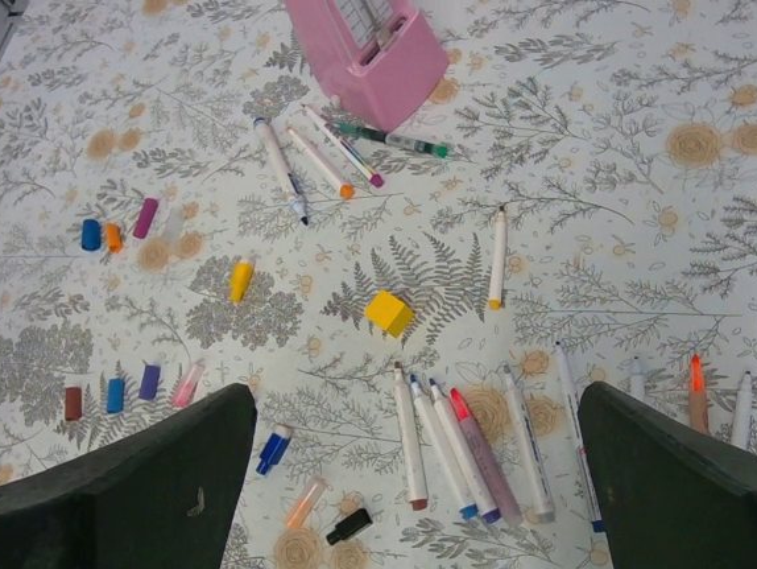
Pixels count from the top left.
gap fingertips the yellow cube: 29.3 cm
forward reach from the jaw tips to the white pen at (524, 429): 11.7 cm
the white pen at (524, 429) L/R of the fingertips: Right
